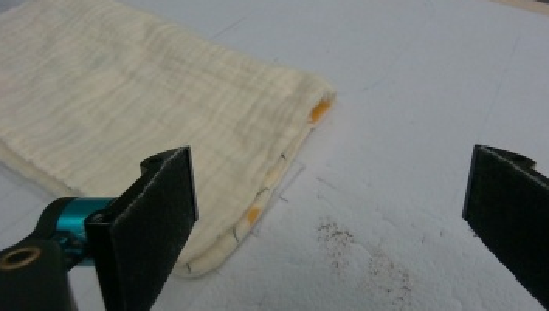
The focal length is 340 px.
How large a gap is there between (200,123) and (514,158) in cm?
16.9

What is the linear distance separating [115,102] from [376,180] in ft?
0.567

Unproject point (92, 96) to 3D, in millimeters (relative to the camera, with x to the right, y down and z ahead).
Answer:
(-122, -40, 232)

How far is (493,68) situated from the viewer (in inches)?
9.21

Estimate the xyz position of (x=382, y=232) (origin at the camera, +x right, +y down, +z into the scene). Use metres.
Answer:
(0.051, 0.037, 0.158)

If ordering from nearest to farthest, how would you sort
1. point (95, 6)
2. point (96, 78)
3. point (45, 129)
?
point (45, 129)
point (96, 78)
point (95, 6)

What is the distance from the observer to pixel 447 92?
0.721 feet

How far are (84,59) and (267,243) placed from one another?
20.7cm

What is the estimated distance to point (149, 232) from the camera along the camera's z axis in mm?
77

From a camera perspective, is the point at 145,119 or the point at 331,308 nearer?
the point at 331,308

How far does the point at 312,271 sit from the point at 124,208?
10.0 cm

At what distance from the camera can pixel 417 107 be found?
0.694ft

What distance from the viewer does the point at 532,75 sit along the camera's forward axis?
0.748 ft

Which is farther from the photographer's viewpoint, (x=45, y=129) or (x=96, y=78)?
(x=96, y=78)

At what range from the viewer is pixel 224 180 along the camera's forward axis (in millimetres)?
182

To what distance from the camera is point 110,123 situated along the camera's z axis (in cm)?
21.5

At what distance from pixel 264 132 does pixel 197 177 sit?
4.7cm

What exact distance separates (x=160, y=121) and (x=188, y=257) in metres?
0.095

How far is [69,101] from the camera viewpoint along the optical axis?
0.753 ft

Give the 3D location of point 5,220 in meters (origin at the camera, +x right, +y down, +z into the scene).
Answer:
(-0.132, 0.032, 0.173)

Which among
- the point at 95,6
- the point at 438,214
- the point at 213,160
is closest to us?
the point at 438,214

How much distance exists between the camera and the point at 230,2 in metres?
0.310

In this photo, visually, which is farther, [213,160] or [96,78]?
[96,78]
